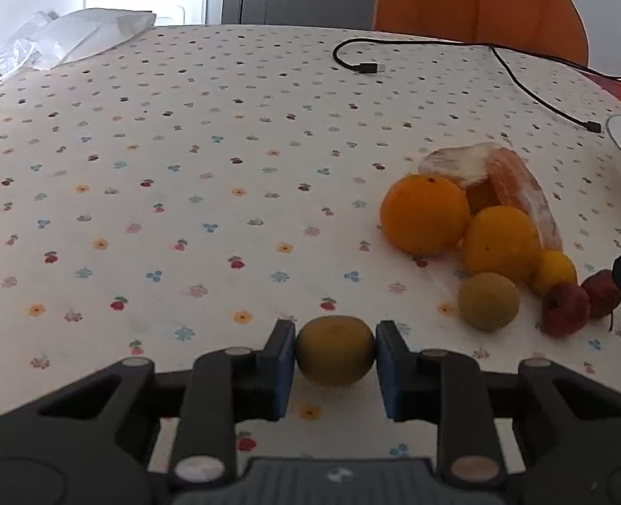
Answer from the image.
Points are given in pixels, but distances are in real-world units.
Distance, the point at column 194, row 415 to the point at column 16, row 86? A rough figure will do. About 38cm.
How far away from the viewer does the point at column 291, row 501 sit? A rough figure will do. Depth: 6cm.
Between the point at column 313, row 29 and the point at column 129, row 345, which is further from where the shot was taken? Looks like the point at column 313, row 29.
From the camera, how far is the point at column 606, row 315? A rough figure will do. It's about 21cm away.
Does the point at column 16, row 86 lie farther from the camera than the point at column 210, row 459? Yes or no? yes
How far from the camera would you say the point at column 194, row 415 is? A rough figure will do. About 8cm.
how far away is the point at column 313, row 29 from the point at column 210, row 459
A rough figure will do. I get 54cm.
